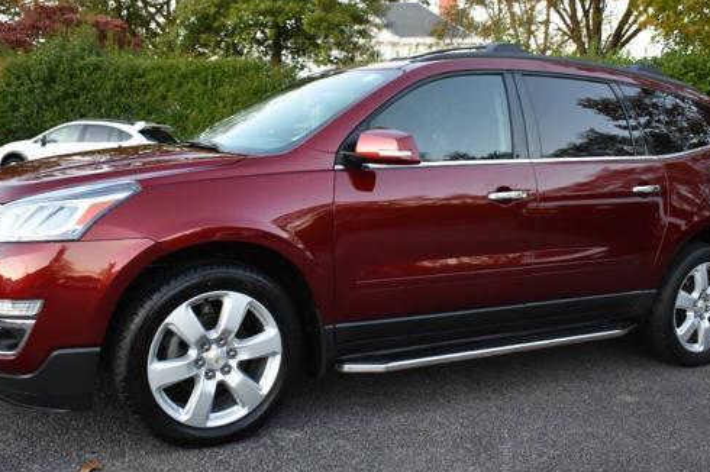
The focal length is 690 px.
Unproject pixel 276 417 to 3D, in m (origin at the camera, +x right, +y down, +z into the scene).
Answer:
(-0.37, 0.85, 3.23)

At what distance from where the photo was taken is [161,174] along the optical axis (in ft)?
9.25

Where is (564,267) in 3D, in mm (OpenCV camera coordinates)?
(1089, 162, 3616)

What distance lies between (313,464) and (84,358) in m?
1.00

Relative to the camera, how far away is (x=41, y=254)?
2568mm

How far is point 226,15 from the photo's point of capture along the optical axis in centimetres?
2231

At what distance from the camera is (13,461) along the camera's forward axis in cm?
271

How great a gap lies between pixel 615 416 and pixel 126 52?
54.5 ft

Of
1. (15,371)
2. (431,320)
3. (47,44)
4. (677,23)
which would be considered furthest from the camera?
(47,44)

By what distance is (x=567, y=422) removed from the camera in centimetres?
331

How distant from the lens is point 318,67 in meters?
22.9

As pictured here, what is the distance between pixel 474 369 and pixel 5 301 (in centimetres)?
253

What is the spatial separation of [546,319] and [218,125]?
2.21m

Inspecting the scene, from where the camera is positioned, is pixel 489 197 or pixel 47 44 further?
pixel 47 44

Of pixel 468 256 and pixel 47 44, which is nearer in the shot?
pixel 468 256

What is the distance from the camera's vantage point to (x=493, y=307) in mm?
3454

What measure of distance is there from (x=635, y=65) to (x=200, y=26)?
20746 millimetres

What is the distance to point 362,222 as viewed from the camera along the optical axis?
3.07 metres

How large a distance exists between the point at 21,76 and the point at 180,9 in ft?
25.0

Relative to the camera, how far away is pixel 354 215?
120 inches

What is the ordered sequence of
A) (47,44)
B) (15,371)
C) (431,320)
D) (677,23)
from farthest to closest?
1. (47,44)
2. (677,23)
3. (431,320)
4. (15,371)

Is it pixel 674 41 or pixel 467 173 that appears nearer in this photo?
pixel 467 173

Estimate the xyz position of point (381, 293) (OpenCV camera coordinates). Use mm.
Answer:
(121, 260, 3145)
